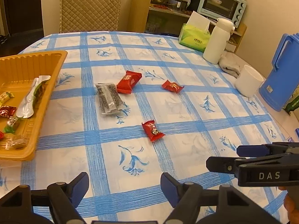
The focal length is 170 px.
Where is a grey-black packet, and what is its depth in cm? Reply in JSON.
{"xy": [109, 97], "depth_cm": 32.2}
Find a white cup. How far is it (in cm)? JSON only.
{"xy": [248, 80], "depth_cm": 40.8}
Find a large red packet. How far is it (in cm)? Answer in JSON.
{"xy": [129, 81], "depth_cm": 35.0}
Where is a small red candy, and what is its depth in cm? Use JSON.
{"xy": [172, 86], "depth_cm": 38.3}
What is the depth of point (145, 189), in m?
0.246
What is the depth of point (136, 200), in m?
0.235
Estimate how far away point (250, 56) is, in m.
1.008
